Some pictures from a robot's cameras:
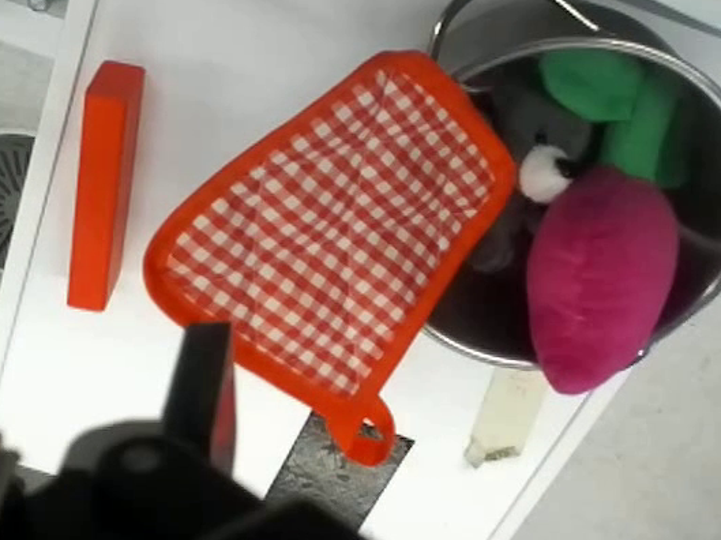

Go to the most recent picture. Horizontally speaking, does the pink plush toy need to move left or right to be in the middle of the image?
Left
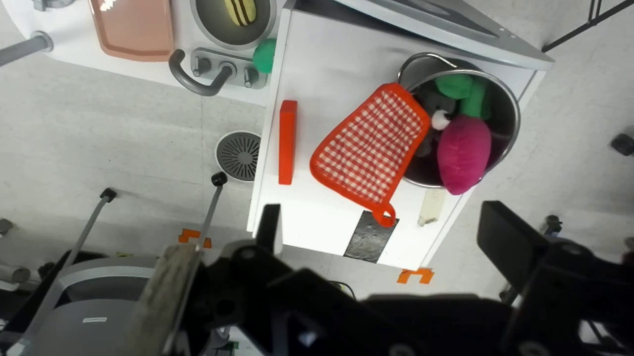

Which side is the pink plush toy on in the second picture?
Right
